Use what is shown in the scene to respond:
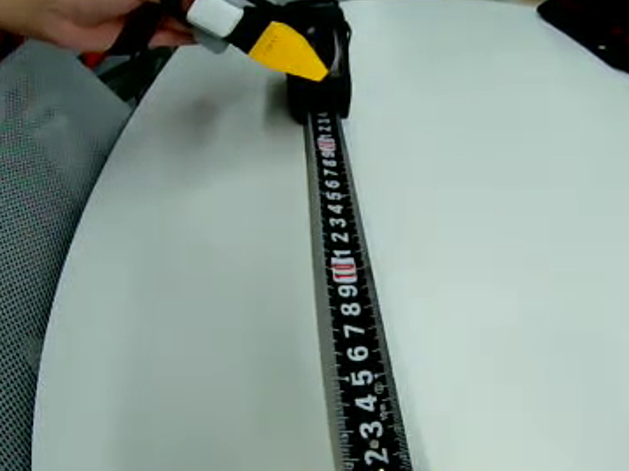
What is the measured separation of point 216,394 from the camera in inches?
5.78

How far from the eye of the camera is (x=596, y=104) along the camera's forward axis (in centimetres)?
25.8

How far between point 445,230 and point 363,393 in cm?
9.8

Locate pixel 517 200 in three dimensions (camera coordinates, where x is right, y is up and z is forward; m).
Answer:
(0.115, 0.024, 0.190)

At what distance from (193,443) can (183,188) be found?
16.3cm

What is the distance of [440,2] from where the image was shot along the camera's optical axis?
0.47 meters

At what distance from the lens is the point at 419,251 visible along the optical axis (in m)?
0.18

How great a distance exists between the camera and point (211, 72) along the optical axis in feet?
1.23

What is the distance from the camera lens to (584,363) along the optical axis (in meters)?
0.12

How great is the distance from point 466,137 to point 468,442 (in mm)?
193

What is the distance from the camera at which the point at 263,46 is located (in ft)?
0.70

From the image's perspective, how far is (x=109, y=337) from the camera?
176 millimetres

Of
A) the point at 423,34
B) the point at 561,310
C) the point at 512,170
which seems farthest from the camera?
the point at 423,34

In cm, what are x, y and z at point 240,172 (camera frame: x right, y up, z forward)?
(-4.9, 4.2, 23.9)

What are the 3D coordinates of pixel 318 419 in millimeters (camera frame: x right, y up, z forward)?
(-1, -72, 133)

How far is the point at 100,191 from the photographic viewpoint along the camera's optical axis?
265 millimetres

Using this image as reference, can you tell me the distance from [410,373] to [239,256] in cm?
10.5

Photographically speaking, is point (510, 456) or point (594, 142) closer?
point (510, 456)

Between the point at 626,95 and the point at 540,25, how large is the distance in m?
0.21

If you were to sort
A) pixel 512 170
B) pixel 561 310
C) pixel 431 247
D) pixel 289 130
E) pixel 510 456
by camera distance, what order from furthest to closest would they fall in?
pixel 289 130, pixel 512 170, pixel 431 247, pixel 561 310, pixel 510 456

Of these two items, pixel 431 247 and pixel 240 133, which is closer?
pixel 431 247

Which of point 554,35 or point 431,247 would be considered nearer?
point 431,247

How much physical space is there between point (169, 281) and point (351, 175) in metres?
0.12
